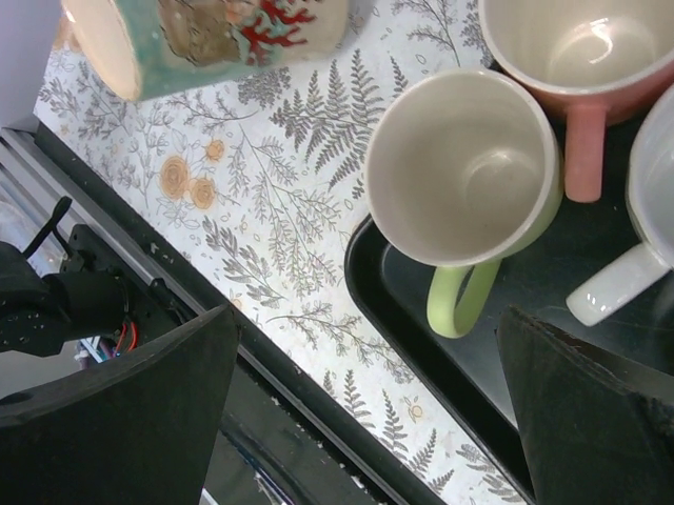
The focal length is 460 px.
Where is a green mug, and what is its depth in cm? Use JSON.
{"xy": [164, 46], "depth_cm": 22.1}
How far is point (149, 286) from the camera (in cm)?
43.3
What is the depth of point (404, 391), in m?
0.312
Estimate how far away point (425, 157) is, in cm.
23.7
